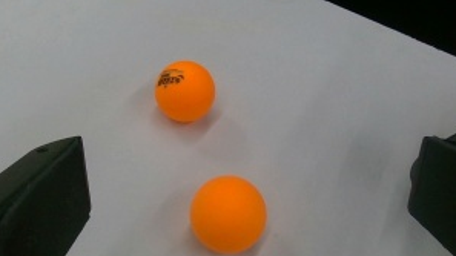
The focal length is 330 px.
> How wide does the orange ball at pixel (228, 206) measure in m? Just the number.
0.04
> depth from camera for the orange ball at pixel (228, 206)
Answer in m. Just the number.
0.16
